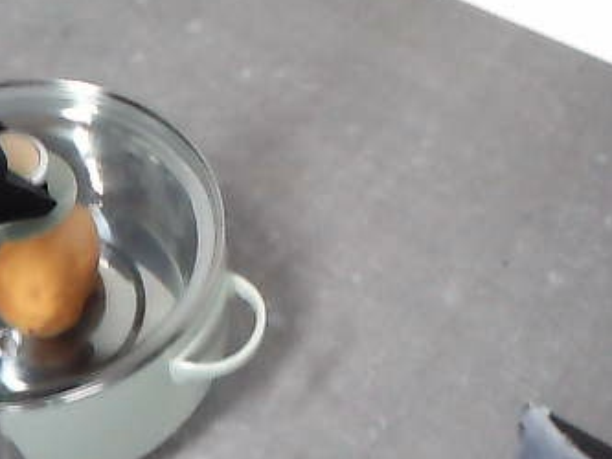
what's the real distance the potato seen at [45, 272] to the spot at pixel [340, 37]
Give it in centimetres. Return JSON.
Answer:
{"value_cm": 43.3}
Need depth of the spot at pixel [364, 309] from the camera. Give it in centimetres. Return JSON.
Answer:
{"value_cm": 63.6}
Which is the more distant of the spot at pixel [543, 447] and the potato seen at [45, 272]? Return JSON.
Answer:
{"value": "potato seen at [45, 272]"}
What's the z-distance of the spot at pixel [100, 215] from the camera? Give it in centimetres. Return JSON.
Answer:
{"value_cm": 55.9}
